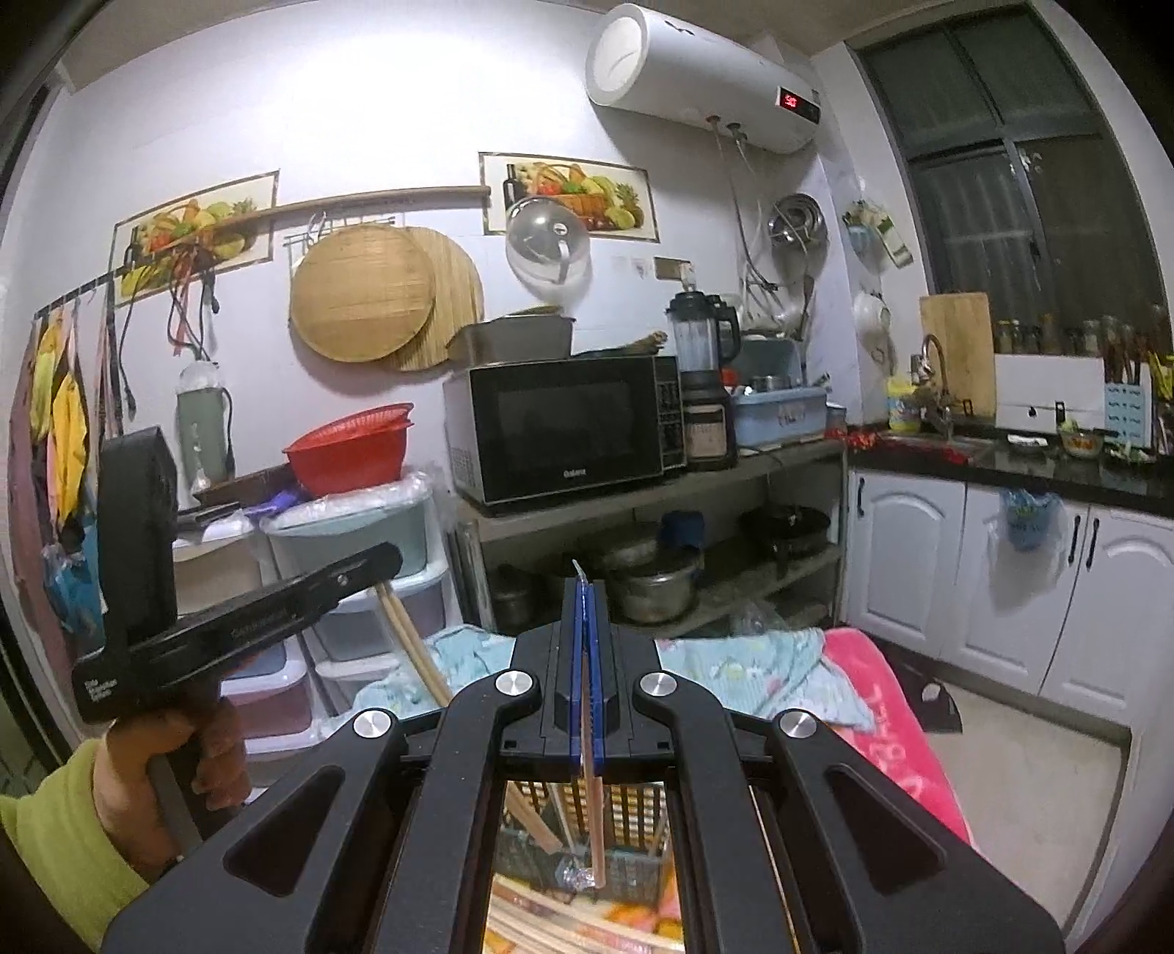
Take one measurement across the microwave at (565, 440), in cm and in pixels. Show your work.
Actual size: about 26.3 cm
Edges: (557, 360), (571, 493)
Apparent size = sqrt((571 - 557)^2 + (493 - 360)^2) = 134 px
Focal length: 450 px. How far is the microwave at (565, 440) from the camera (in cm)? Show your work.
Depth = focal length * actual size / apparent size = 450 * 26.3 / 134 = 88.3 cm
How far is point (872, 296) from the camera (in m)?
1.383
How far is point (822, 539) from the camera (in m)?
1.305
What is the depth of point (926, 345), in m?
1.125
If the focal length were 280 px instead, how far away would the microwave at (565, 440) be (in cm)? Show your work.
Depth = focal length * actual size / apparent size = 280 * 26.3 / 134 = 55.0 cm
